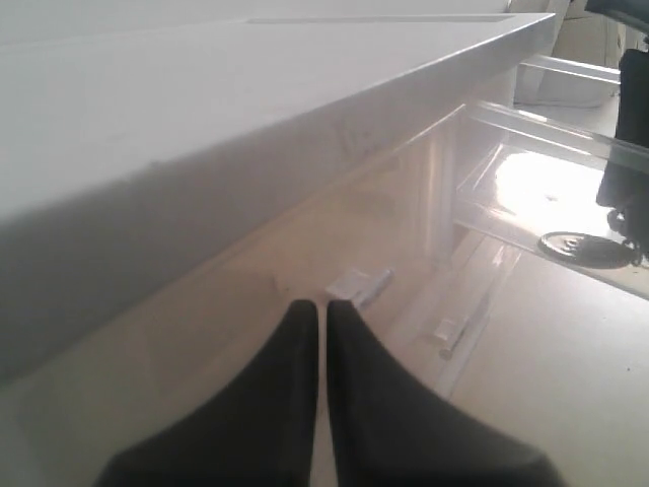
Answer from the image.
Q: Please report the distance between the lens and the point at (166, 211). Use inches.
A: 3.3 inches
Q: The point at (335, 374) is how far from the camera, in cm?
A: 8.9 centimetres
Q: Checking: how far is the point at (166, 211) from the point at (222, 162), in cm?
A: 1.5 centimetres
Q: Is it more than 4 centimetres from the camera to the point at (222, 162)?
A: Yep
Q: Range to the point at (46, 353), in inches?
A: 2.8 inches
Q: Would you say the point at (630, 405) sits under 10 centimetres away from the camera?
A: Nope
